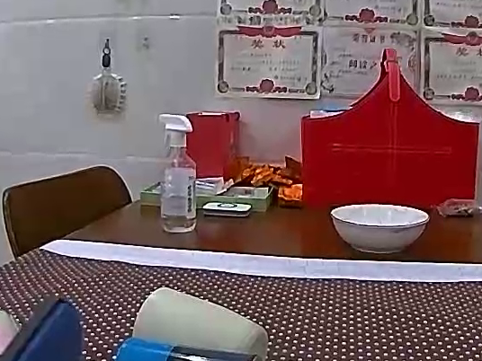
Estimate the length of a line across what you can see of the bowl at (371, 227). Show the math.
Physical span ≈ 14.8 cm
Edges: (335, 228), (423, 228)
Span in the image = 423 - 335 = 88 px
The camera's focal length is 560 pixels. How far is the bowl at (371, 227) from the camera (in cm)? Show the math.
Depth = focal length * physical span / span in the image = 560 * 14.8 / 88 = 94.2 cm
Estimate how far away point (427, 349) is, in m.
0.549
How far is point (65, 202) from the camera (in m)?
1.075
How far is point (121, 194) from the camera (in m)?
1.289
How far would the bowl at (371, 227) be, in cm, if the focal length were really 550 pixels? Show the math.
Depth = focal length * physical span / span in the image = 550 * 14.8 / 88 = 92.5 cm
